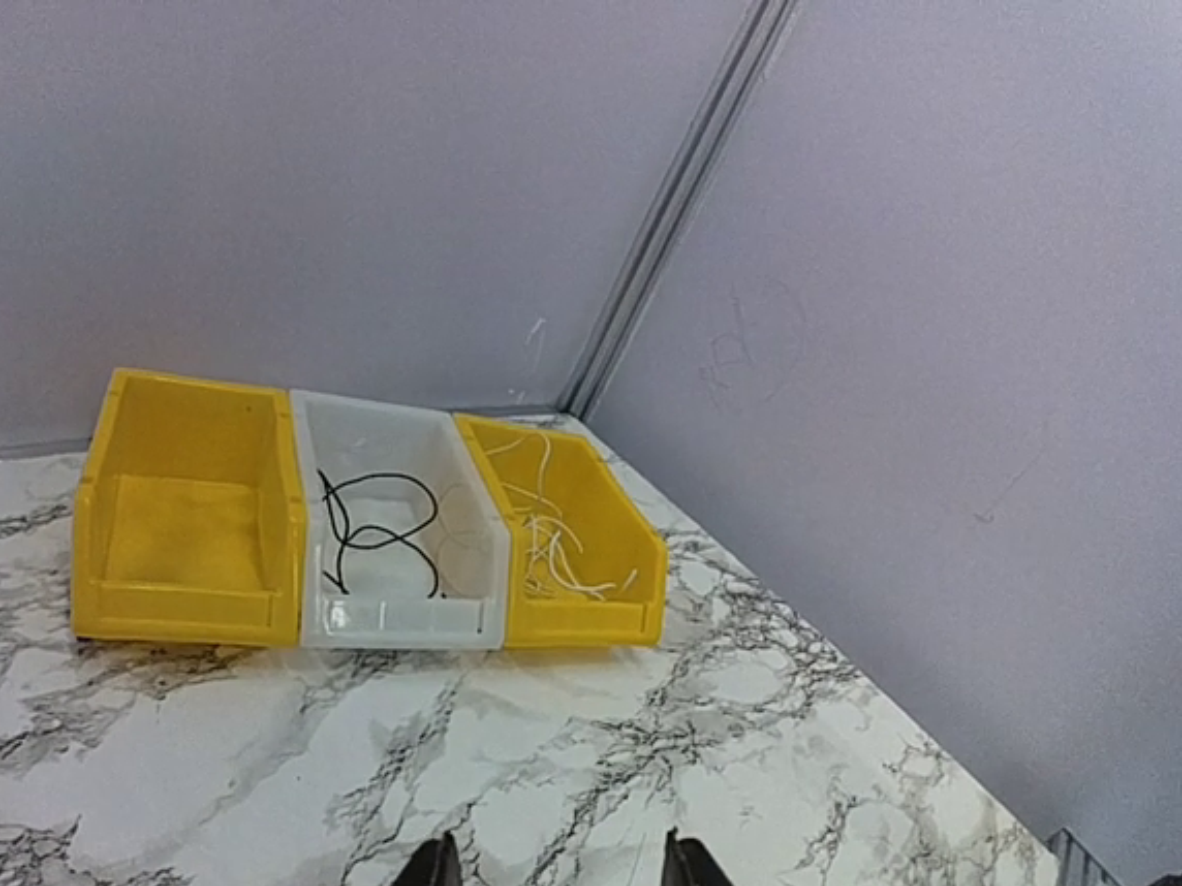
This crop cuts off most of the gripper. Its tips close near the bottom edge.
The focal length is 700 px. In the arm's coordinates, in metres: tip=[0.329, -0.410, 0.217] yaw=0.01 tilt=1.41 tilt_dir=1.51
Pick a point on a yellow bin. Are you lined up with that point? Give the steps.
Yellow bin: at (191, 515)
Going straight down, the gripper lands: below the image
Gap right in the image ≈ -0.168 m
Gap up in the image ≈ 0.293 m
Image right, in the arm's axes = (cos(yaw), sin(yaw)) = (cos(0.01), sin(0.01)) = (1.000, 0.010)
Image up, in the arm's axes = (-sin(yaw), cos(yaw)) = (-0.010, 1.000)
Move = gap right × image right + gap up × image up = -0.168 × (1.000, 0.010) + 0.293 × (-0.010, 1.000) = (-0.171, 0.291) m
Target = tip + move = (0.329, -0.410) + (-0.171, 0.291) = (0.158, -0.119) m
Length of the move = √((-0.171)² + 0.291²) = 0.338 m
Lined up (within 0.02 m)? 0.338 ≥ 0.02, so no
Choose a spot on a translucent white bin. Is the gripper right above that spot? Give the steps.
Translucent white bin: at (350, 438)
Going straight down, the gripper lands: below the image
Gap right in the image ≈ -0.084 m
Gap up in the image ≈ 0.367 m
Image right, in the arm's axes = (cos(yaw), sin(yaw)) = (cos(0.01), sin(0.01)) = (1.000, 0.010)
Image up, in the arm's axes = (-sin(yaw), cos(yaw)) = (-0.010, 1.000)
Move = gap right × image right + gap up × image up = -0.084 × (1.000, 0.010) + 0.367 × (-0.010, 1.000) = (-0.088, 0.366) m
Target = tip + move = (0.329, -0.410) + (-0.088, 0.366) = (0.241, -0.044) m
Length of the move = √((-0.088)² + 0.366²) = 0.376 m
Lined up (within 0.02 m)? 0.376 ≥ 0.02, so no
